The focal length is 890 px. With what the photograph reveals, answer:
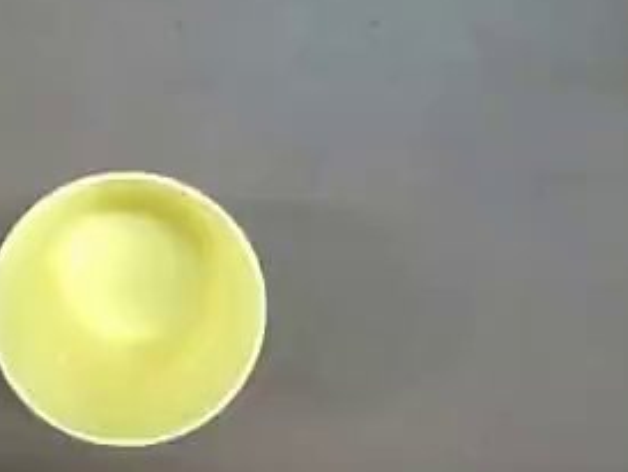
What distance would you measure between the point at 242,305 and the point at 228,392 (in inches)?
1.07

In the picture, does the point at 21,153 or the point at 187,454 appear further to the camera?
the point at 187,454

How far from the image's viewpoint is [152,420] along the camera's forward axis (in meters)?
0.252

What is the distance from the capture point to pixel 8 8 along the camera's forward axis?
0.984 ft

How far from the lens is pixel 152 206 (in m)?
0.285

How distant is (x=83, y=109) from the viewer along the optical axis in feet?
1.009

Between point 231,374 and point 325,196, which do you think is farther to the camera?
point 325,196

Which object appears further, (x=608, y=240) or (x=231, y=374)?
(x=608, y=240)

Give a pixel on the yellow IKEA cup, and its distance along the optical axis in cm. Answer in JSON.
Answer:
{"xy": [129, 314], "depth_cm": 31.0}

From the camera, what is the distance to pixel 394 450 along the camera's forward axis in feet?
1.113

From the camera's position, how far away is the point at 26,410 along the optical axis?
0.314 meters

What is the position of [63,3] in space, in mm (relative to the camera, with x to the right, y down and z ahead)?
(-86, -79, 303)

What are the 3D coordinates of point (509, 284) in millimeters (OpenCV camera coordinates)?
(70, 19, 340)

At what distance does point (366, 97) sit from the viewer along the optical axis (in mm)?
324

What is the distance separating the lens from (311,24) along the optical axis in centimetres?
31.8

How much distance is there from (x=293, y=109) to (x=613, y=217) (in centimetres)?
12.4

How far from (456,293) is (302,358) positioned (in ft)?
0.201

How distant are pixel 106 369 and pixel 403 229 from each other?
11.8 centimetres
